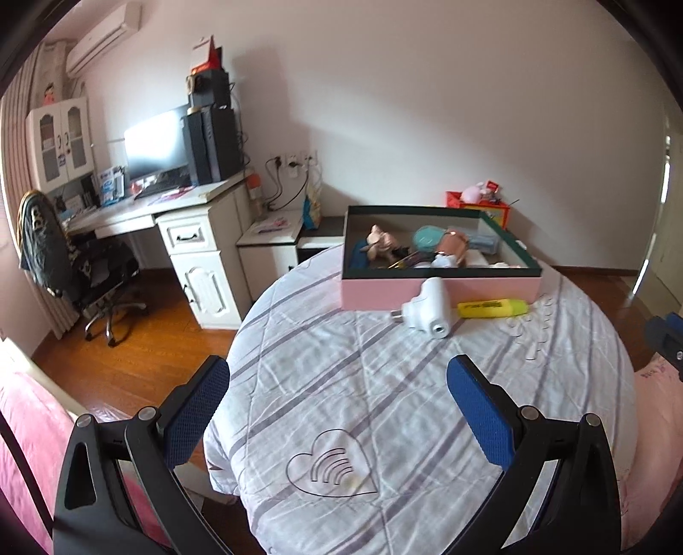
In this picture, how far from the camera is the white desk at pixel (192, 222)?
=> 96cm
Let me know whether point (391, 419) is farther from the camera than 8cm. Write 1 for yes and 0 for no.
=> 1
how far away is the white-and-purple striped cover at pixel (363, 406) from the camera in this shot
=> 21cm
